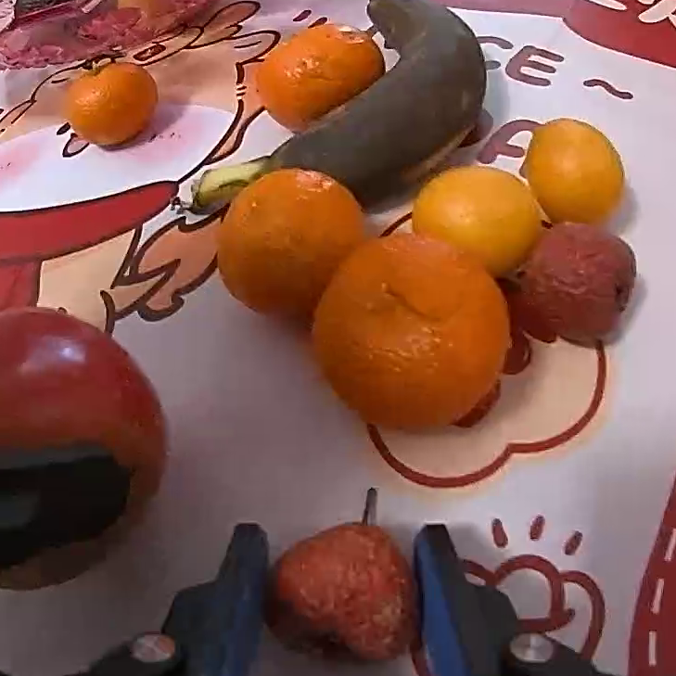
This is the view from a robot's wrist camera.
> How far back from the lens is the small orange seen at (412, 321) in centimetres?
11.5 cm
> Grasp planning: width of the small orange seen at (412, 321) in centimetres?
4.3 cm
